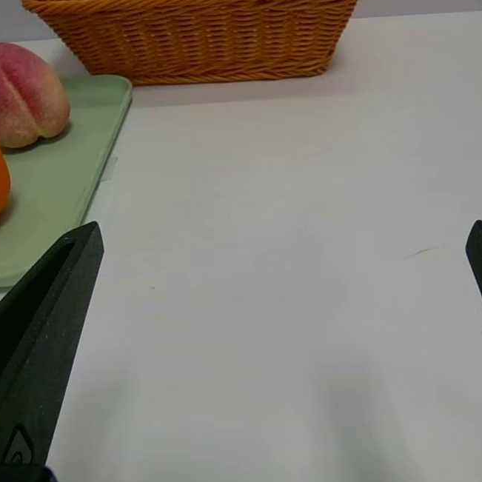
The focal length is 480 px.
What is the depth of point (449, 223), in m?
0.277
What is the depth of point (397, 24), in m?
0.539
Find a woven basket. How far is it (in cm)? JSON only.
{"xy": [153, 35], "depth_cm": 40.5}
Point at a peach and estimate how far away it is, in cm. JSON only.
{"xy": [12, 89], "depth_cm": 33.6}
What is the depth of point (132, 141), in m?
0.378
